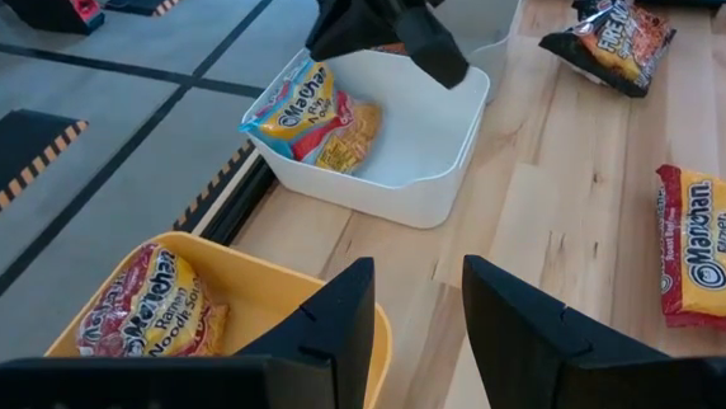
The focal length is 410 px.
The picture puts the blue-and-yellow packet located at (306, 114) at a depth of 38.1 cm.
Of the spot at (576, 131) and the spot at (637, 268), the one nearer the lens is the spot at (637, 268).
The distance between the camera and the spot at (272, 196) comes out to 41.8 cm.
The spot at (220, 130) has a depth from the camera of 177.2 cm.
